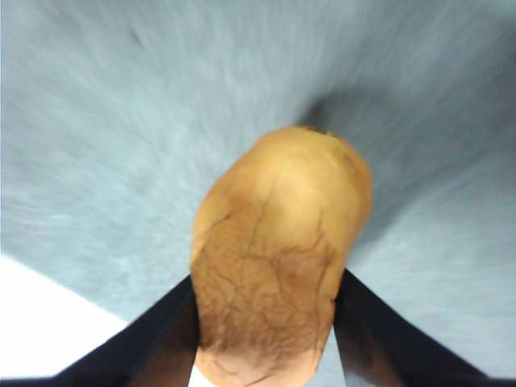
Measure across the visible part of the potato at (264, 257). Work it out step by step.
Actual span ~ 4.5 cm
Opposite edges: (193, 234), (339, 282)
Span in pixels = sqrt((339 - 193)**2 + (282 - 234)**2) = 154 px
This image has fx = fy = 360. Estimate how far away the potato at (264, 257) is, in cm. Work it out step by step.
Depth = focal length * actual span / span in pixels = 360 * 4.5 / 154 = 10.5 cm
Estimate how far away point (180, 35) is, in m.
0.161
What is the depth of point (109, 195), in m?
0.196
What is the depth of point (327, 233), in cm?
9.8
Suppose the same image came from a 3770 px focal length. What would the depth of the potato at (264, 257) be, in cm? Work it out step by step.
Depth = focal length * actual span / span in pixels = 3770 * 4.5 / 154 = 110.2 cm
